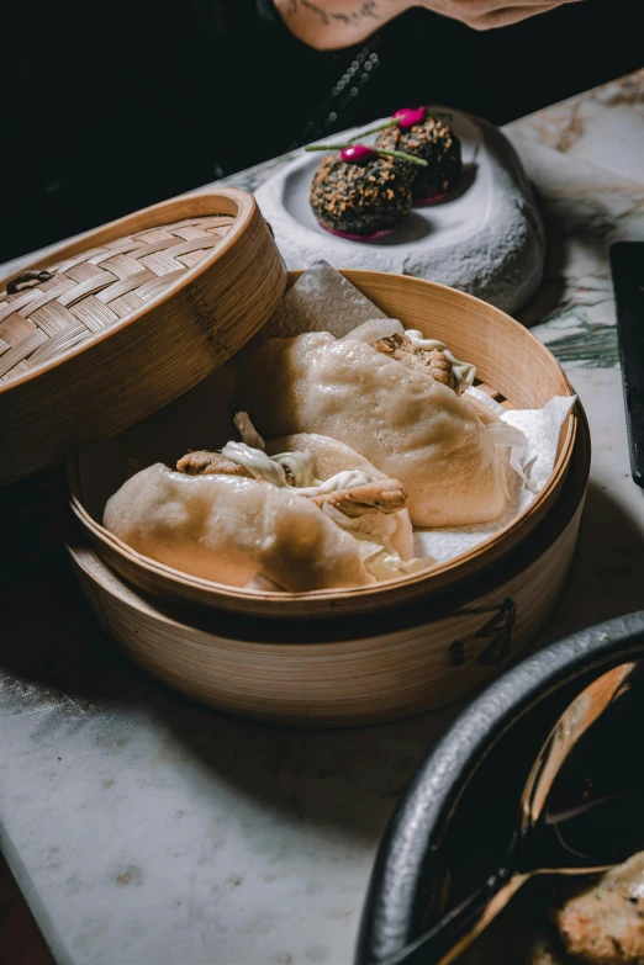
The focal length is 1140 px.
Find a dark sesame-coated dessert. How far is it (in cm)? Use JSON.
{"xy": [362, 195], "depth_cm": 52.5}
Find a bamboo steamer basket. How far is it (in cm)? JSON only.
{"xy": [349, 650], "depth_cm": 34.2}
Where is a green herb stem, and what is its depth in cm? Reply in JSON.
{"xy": [374, 149], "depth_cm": 53.6}
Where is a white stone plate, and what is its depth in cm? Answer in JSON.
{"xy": [434, 233], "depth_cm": 54.2}
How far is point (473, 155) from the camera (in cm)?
58.4
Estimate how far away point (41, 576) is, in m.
0.429
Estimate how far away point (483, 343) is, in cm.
44.2
